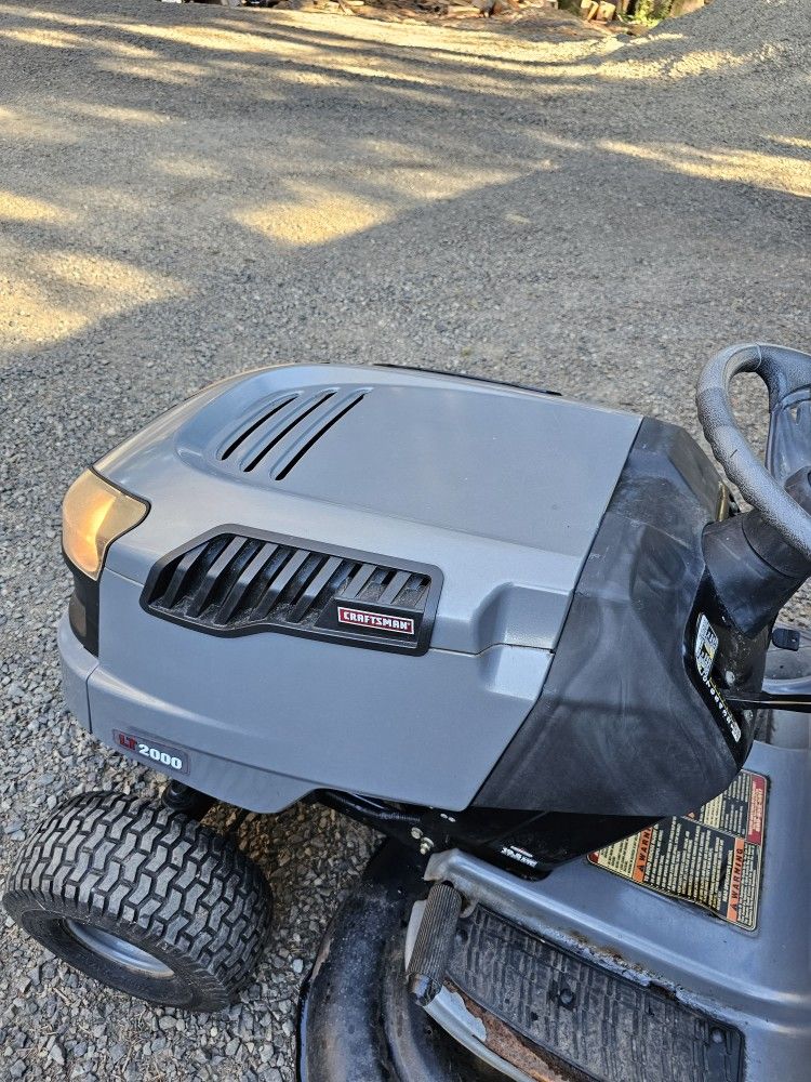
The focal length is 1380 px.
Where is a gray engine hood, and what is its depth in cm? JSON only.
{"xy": [390, 482], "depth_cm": 164.6}
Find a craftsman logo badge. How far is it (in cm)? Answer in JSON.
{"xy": [375, 620], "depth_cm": 153.2}
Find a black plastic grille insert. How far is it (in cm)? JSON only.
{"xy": [295, 591], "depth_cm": 157.3}
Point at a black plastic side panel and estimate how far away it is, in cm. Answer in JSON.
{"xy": [630, 658], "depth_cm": 151.4}
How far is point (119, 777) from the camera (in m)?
2.225
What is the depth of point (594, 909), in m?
1.656
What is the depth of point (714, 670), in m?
1.570
